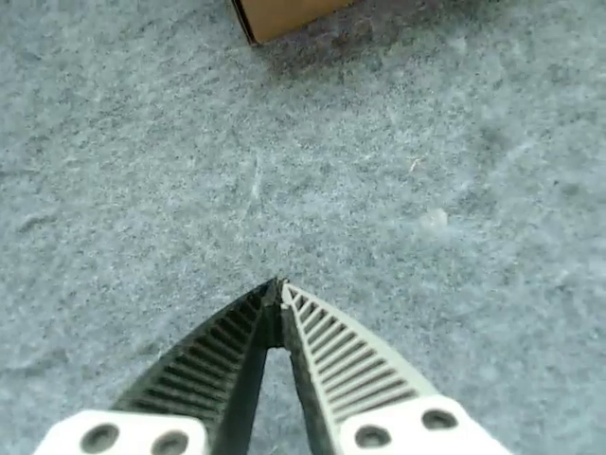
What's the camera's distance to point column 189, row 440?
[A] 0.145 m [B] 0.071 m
[B] 0.071 m
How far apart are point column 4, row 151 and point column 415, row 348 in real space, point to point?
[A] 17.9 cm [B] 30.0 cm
[A] 17.9 cm
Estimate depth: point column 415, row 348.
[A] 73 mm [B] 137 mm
[B] 137 mm
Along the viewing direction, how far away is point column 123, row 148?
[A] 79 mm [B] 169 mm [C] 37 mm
[B] 169 mm
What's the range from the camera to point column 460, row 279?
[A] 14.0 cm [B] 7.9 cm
[A] 14.0 cm
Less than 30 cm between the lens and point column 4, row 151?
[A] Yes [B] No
[A] Yes
